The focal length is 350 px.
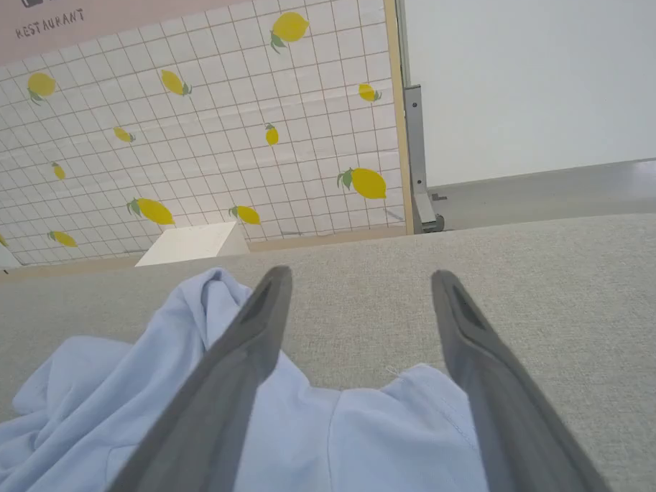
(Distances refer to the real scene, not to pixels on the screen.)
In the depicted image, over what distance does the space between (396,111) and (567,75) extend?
457mm

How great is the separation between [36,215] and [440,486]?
4.086ft

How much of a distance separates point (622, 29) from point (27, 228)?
1.642 meters

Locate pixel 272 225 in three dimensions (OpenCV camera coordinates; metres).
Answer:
(-0.144, -0.054, 0.960)

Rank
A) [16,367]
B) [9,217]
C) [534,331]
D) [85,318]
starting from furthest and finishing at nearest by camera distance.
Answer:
1. [9,217]
2. [85,318]
3. [16,367]
4. [534,331]

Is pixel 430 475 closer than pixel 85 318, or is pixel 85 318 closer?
pixel 430 475

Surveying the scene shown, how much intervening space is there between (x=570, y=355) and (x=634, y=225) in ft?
0.684

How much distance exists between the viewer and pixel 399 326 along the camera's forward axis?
0.282m

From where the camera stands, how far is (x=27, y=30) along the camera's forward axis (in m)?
0.734

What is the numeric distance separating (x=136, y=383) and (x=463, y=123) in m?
0.925

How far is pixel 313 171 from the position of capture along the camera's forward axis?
0.852 metres

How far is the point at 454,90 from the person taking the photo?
863mm

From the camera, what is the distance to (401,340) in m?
0.271

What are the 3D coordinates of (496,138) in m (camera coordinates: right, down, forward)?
(0.455, -0.290, 0.919)

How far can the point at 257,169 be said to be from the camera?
2.841 ft

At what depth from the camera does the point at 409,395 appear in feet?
0.707

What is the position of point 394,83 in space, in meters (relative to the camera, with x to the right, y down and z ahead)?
(0.137, -0.333, 0.714)

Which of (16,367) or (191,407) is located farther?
(16,367)

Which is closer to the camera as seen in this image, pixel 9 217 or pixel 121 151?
pixel 121 151

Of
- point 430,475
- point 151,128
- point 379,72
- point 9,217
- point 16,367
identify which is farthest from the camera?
point 9,217

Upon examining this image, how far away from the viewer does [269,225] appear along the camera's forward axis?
96.1cm

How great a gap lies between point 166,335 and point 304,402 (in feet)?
0.353

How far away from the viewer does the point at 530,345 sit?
24.7 cm
